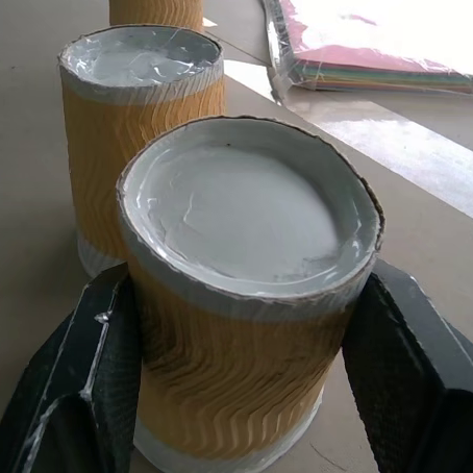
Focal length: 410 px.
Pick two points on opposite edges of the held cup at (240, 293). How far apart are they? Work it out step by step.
Real span ≈ 4.4 cm
Endpoints: (138, 301), (363, 285)
Span in pixels = √((363 − 138)² + (301 − 285)²) = 226 px
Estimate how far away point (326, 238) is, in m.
0.080
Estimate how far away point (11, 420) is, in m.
0.059
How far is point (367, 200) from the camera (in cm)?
8.2
